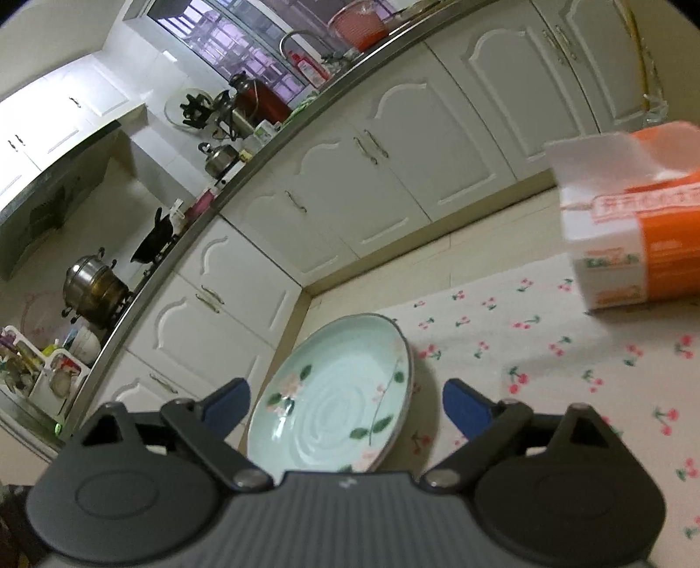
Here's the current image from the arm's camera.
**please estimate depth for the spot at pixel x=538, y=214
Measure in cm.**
89.2

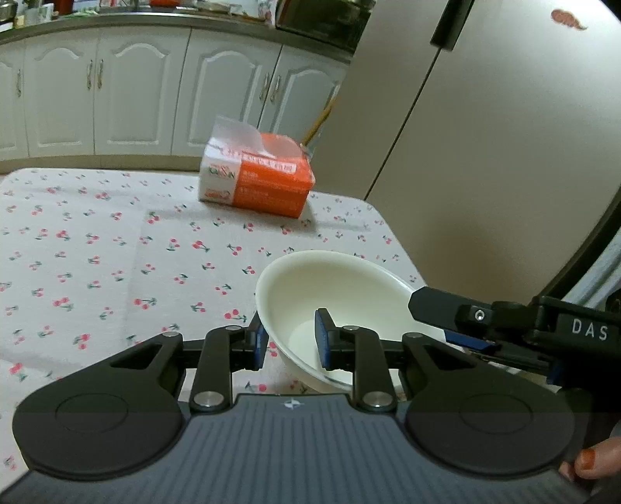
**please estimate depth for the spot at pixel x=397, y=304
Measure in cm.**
17.2

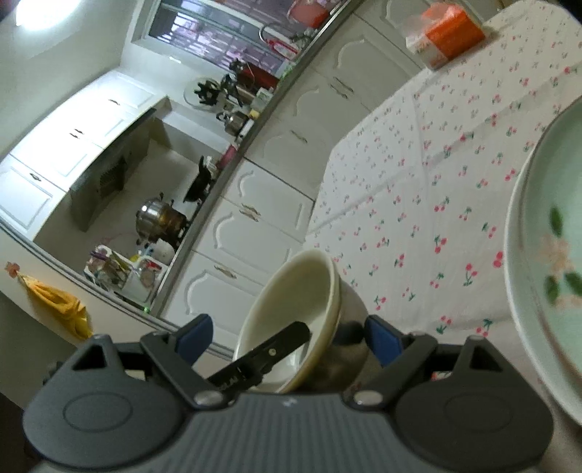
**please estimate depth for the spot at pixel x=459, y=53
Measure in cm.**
25.1

